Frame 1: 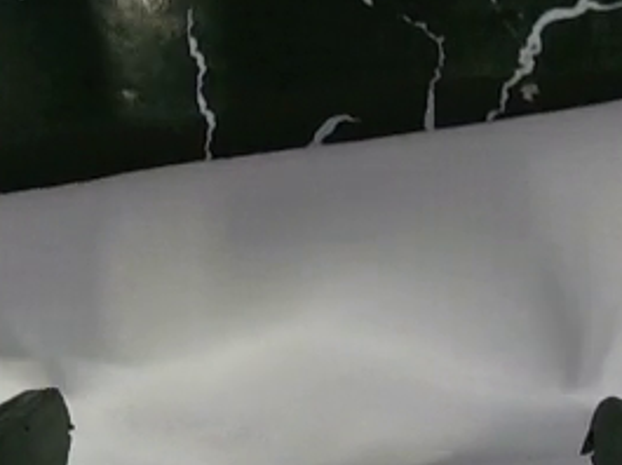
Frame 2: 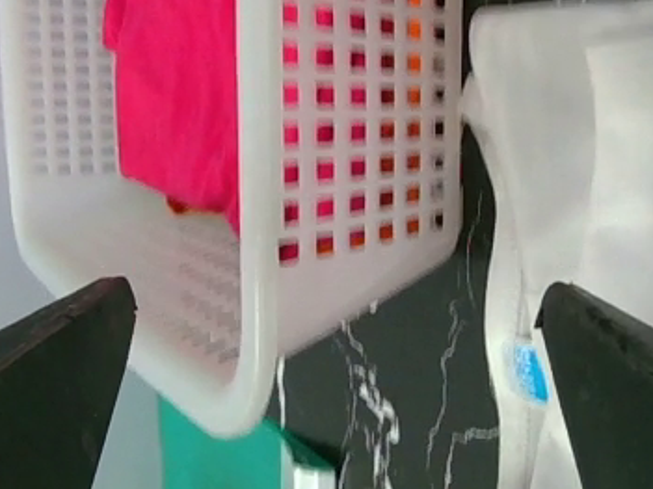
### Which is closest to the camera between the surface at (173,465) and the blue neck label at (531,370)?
the blue neck label at (531,370)

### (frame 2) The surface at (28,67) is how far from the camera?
18.0 inches

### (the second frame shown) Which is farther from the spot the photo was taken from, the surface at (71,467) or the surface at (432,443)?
the surface at (432,443)

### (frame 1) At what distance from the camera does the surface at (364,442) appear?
6.6 inches

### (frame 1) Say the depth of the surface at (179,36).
4.8 inches

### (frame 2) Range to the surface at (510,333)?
9.3 inches

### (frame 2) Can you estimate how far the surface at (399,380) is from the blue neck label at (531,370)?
3.5 inches

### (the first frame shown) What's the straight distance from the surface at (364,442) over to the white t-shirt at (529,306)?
1.8 inches

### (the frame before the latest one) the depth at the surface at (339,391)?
6.1 inches

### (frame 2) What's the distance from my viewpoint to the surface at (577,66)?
7.7 inches

